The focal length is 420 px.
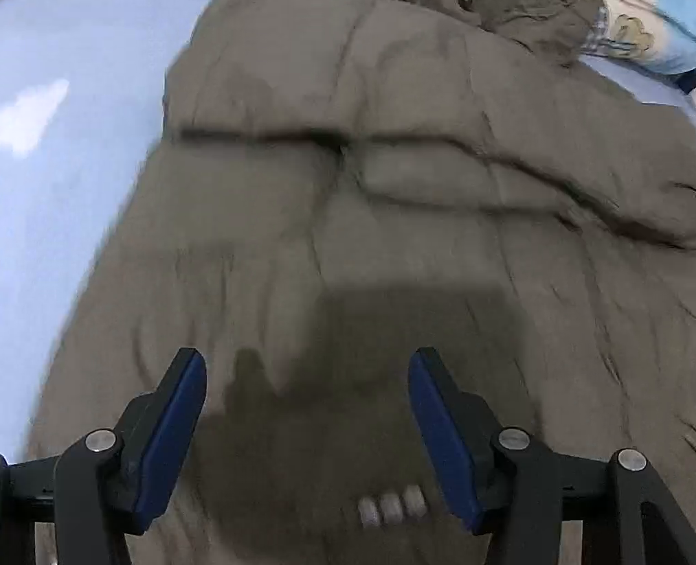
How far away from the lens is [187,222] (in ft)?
0.58

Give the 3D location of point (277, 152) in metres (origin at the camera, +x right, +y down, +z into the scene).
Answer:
(-0.036, -0.066, 0.207)

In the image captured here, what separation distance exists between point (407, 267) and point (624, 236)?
0.577 ft

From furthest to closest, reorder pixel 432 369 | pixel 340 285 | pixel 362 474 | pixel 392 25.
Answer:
1. pixel 392 25
2. pixel 340 285
3. pixel 362 474
4. pixel 432 369

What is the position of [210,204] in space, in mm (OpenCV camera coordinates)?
(-62, -35, 183)

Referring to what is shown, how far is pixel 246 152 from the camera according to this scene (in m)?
0.20

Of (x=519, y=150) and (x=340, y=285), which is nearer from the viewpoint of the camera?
(x=340, y=285)

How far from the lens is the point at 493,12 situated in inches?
14.31

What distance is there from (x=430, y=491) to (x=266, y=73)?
0.21 metres

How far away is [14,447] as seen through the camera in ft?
0.45

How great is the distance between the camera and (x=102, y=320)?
5.73 inches

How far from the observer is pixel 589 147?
0.25 meters

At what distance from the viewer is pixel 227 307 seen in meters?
0.17

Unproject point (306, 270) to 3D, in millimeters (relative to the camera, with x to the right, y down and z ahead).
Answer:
(-18, -5, 183)

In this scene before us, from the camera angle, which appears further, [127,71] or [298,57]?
[127,71]

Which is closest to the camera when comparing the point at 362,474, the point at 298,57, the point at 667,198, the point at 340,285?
the point at 362,474

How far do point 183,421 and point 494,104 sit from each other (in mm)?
230

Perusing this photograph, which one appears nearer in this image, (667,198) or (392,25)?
(392,25)

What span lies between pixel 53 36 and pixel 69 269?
0.929ft

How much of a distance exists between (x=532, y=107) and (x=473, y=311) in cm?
14.7

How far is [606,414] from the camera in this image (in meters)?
0.17

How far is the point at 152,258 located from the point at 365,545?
0.15 meters

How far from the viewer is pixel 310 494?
14.6 centimetres
